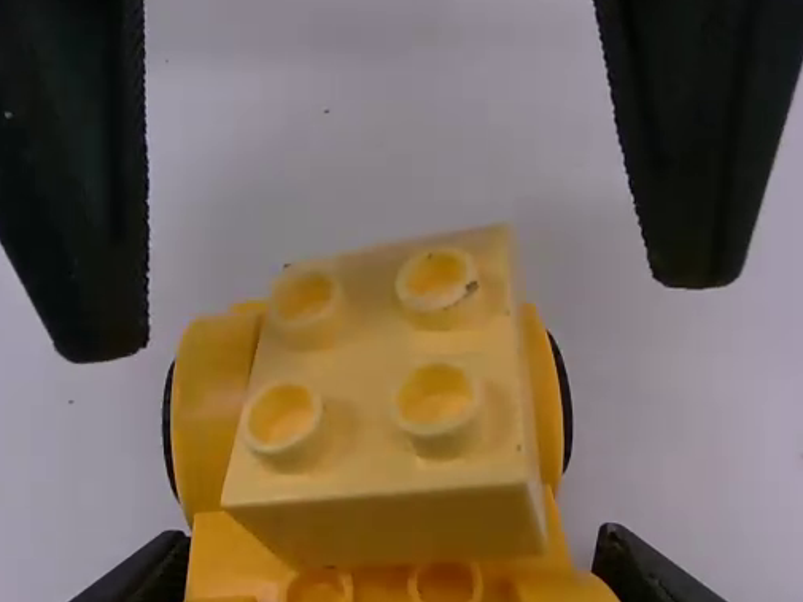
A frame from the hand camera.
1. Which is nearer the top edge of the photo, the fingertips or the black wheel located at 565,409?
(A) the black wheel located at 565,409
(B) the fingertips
A
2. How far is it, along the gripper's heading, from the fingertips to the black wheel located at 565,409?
0.5 in
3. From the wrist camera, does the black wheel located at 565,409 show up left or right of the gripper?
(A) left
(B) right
B
